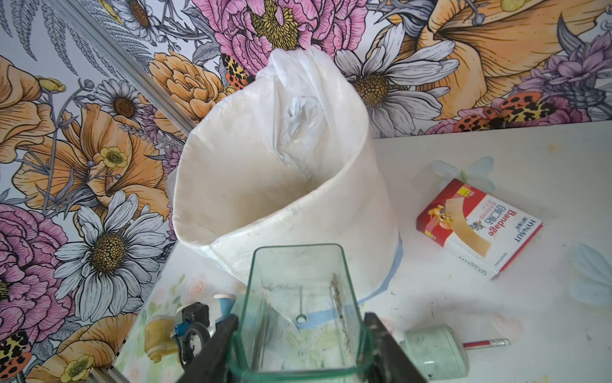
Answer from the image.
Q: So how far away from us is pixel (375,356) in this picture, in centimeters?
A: 7.6 cm.
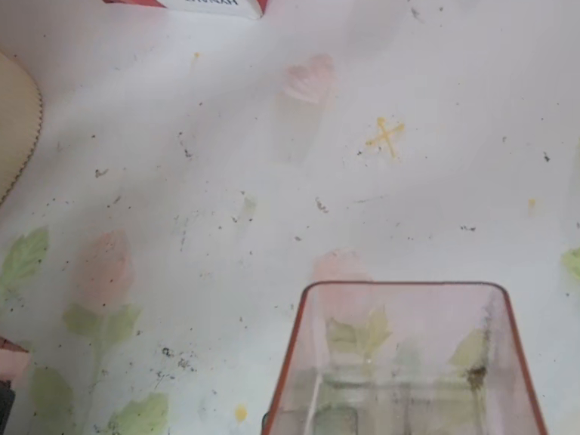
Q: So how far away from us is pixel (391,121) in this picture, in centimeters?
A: 31.0 cm.
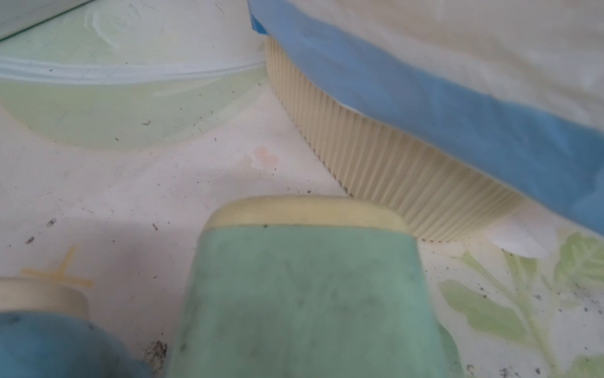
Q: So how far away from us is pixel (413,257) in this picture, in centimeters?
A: 7.7 cm.
